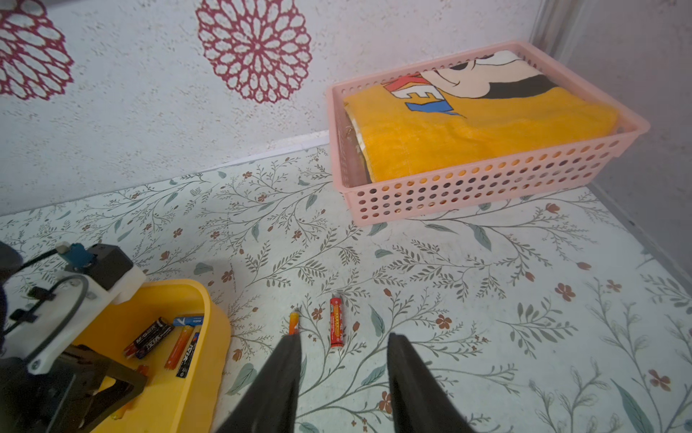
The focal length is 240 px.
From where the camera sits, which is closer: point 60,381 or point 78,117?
point 60,381

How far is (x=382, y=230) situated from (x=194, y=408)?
0.857 feet

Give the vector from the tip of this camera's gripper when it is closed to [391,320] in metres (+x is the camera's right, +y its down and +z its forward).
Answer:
(0.053, 0.060, 0.170)

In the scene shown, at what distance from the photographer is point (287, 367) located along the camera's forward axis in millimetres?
82

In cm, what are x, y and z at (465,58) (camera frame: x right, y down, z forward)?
(21.0, -24.6, 41.6)

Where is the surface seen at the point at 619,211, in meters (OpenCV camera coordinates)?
(0.332, 0.000, 0.289)

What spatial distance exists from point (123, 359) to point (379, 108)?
43.3 centimetres

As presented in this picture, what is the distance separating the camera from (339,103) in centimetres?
43.4

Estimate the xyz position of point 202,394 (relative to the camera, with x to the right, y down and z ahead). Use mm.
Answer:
(-130, 157, 223)

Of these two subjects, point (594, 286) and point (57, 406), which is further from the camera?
point (594, 286)

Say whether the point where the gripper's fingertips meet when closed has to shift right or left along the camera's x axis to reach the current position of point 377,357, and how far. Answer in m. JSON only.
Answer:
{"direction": "right", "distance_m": 0.035}

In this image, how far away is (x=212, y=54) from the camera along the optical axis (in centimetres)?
39.1

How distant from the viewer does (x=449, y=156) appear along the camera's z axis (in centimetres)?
27.6

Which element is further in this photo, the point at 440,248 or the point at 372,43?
the point at 372,43

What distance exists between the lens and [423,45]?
1.343 ft

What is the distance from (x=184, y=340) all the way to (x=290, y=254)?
153 mm

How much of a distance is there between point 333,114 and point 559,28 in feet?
1.218

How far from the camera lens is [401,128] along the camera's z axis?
0.290 metres

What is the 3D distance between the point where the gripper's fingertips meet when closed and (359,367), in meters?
0.179

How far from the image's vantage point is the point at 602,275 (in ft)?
0.830

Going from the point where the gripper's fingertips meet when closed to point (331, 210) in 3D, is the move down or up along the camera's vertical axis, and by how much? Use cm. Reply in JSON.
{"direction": "up", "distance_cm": 5.3}

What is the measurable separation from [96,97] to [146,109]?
72 mm

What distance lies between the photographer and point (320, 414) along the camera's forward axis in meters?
0.229

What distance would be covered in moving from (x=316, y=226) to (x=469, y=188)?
21.2cm

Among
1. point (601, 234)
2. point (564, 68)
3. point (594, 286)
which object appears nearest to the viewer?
point (594, 286)

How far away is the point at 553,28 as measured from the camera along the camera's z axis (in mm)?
380

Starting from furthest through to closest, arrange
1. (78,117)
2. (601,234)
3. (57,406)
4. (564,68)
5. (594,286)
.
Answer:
(78,117) > (564,68) > (601,234) > (594,286) > (57,406)
